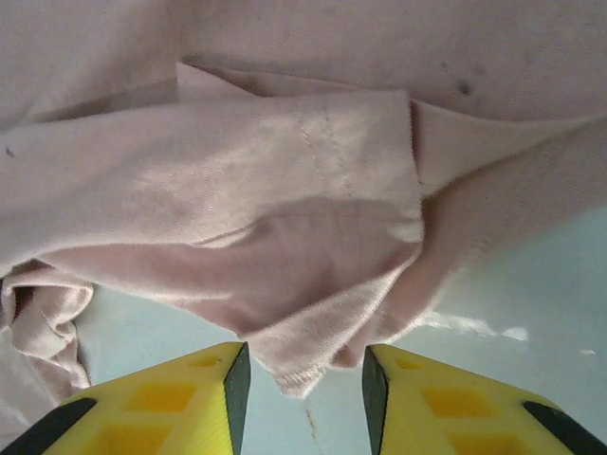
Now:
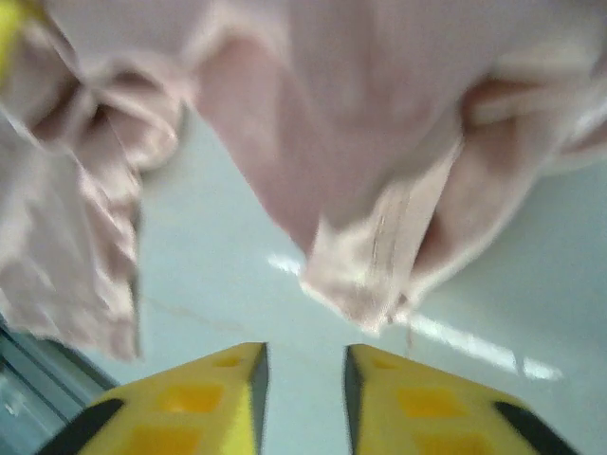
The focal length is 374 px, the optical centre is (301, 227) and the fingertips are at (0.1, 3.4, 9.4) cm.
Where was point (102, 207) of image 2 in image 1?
[48, 356]
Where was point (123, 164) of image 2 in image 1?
[49, 330]
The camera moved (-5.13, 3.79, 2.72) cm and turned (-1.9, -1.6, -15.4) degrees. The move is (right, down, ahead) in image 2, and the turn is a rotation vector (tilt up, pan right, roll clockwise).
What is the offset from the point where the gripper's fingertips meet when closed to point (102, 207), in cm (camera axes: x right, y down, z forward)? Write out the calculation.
Same point in image 1: (48, 356)
Lens distortion: small
Without the rotation = (48, 356) rotated by (1.9, 1.6, 15.4) degrees = (42, 272)
Shift in y = 272 - 207 = 65 px
Pixels from centre = 272 - 227 = 45 px
Depth = (focal length * move down - pixels from centre * move ahead) / shift = (374 * 3.79 - 45 * 2.72) / 65 = (1417.46 - 122.4) / 65 = 1295.06 / 65 = 19.9 cm
Right of the camera = (x - centre x) * depth / focal length = (102 - 301) * 19.9 / 374 = -10.6 cm
Down from the camera = (y - centre y) * depth / focal length = (207 - 227) * 19.9 / 374 = -1.1 cm
From the fingertips = (right, down, depth) - fingertips = (-10.6, -1.1, 19.9) - (0.1, 3.4, 9.4) = (-10.7, -4.5, 10.5) cm
If I closed now, would that point be between the fingertips? no
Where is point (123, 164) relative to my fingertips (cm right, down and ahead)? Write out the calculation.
Same point in image 1: (49, 330)
Lens distortion: small
Without the rotation = (49, 330) rotated by (1.9, 1.6, 15.4) degrees = (49, 248)
Shift in y = 248 - 164 = 84 px
Pixels from centre = 248 - 227 = 21 px
Depth = (focal length * move down - pixels from centre * move ahead) / shift = (374 * 3.79 - 21 * 2.72) / 84 = (1417.46 - 57.12) / 84 = 1360.34 / 84 = 16.2 cm
Right of the camera = (x - centre x) * depth / focal length = (123 - 301) * 16.2 / 374 = -7.7 cm
Down from the camera = (y - centre y) * depth / focal length = (164 - 227) * 16.2 / 374 = -2.7 cm
From the fingertips = (right, down, depth) - fingertips = (-7.7, -2.7, 16.2) - (0.1, 3.4, 9.4) = (-7.8, -6.1, 6.8) cm
If I closed now, would that point be between the fingertips? no
